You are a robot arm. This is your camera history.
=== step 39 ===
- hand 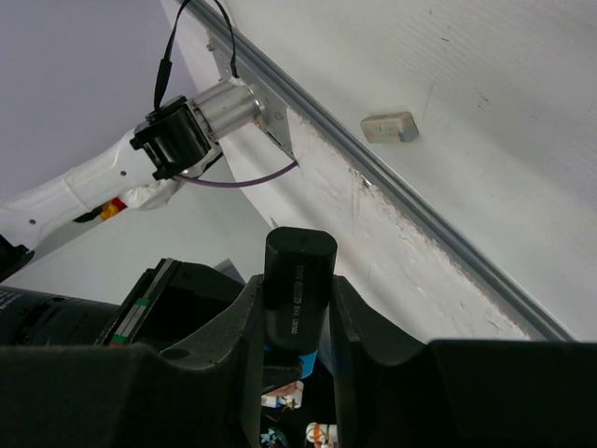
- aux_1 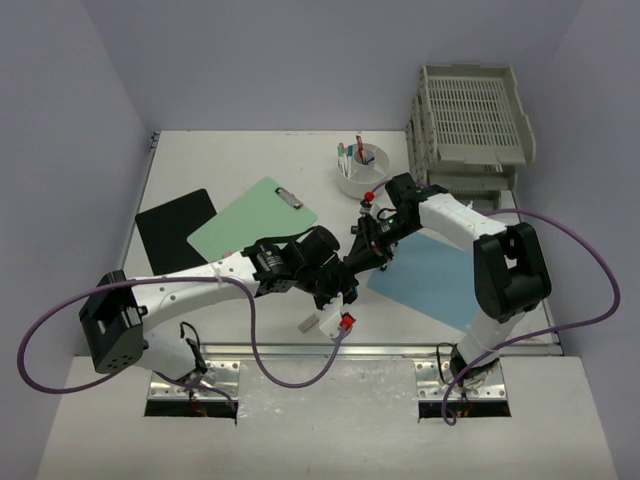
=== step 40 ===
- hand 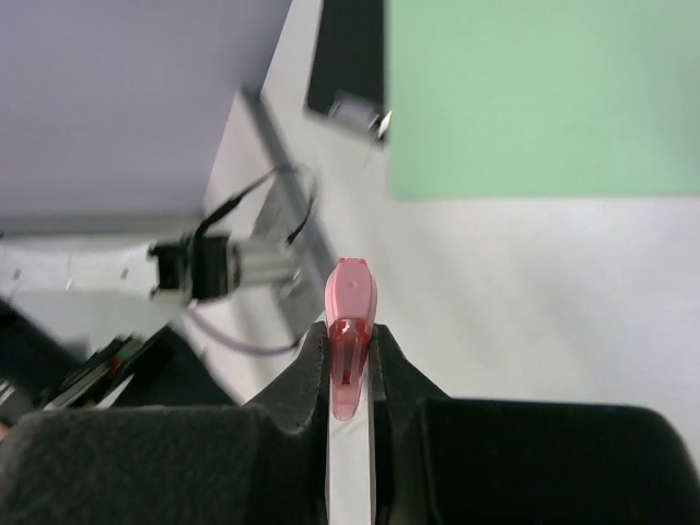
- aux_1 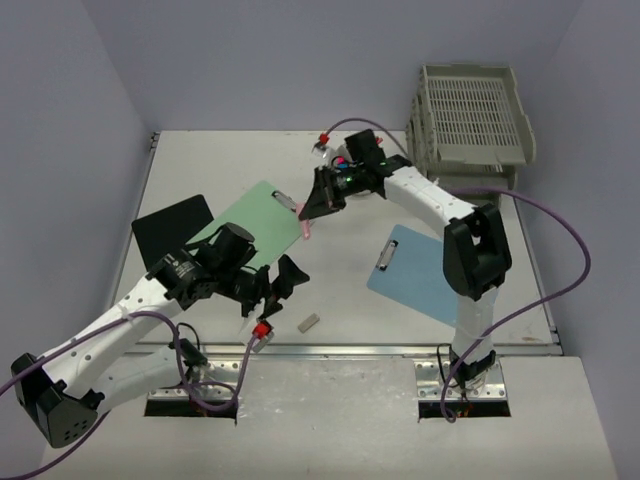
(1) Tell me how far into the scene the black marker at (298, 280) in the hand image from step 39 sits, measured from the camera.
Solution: I'd estimate 0.13 meters.
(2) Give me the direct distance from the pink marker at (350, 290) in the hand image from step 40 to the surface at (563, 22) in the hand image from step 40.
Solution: I get 0.25 meters.
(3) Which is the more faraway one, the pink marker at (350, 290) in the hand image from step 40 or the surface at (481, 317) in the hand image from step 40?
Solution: It would be the surface at (481, 317) in the hand image from step 40.
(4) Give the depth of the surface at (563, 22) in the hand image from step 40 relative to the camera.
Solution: Roughly 0.26 meters from the viewpoint.
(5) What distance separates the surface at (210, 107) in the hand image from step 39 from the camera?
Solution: About 0.47 meters from the camera.
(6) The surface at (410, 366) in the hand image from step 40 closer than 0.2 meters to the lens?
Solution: Yes
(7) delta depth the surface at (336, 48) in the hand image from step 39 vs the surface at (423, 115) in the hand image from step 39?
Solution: Looks like 0.04 meters.
